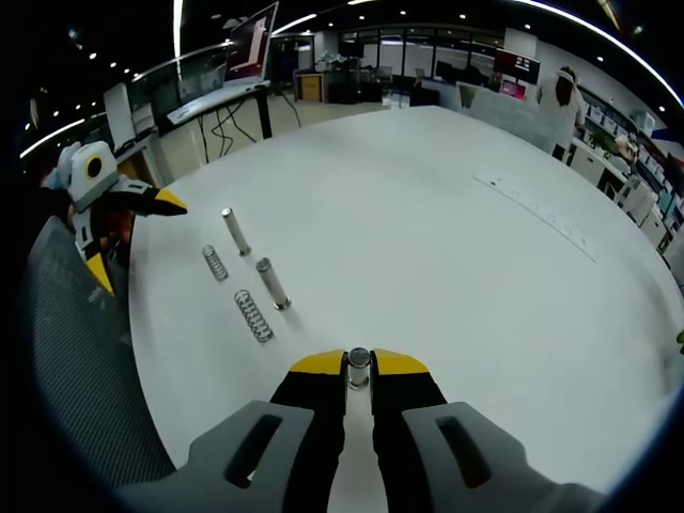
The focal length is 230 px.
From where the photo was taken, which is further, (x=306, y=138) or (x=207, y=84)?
(x=207, y=84)

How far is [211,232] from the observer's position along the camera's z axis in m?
0.273

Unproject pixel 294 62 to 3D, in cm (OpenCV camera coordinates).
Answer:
(-125.6, -429.0, 364.2)

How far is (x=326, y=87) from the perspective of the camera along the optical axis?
11.820ft

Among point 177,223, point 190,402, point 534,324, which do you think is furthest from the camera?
point 177,223

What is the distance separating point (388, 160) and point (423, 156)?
8.6cm

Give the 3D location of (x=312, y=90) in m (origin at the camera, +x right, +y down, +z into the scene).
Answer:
(-0.770, -3.333, 3.732)

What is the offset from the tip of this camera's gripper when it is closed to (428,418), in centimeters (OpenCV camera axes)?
(1.9, -1.3, -7.5)

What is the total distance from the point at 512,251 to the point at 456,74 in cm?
434.3

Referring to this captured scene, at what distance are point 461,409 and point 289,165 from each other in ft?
1.422

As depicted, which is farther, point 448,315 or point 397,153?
point 397,153

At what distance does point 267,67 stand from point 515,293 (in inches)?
26.71

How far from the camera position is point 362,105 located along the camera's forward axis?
3749 mm

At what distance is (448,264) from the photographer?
0.230m

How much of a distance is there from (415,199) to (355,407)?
275 mm

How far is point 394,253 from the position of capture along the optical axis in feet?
0.792

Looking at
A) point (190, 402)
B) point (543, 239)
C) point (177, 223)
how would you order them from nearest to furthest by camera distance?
1. point (190, 402)
2. point (543, 239)
3. point (177, 223)

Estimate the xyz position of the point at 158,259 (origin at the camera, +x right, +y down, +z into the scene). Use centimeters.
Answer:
(-27.5, 0.9, 23.9)

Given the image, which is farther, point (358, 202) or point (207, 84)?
point (207, 84)

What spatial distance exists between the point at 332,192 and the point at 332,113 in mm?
3618

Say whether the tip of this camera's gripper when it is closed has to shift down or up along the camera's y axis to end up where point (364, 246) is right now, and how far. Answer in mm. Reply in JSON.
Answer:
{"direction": "up", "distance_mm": 69}

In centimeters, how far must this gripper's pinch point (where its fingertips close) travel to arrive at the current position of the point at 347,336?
5.5

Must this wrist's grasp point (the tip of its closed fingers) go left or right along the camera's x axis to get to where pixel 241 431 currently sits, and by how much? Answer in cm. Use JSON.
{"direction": "left", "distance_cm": 3.4}

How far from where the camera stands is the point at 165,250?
25.0cm

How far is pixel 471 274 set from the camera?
0.220m

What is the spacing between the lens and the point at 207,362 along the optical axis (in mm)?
155

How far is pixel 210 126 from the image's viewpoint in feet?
8.000
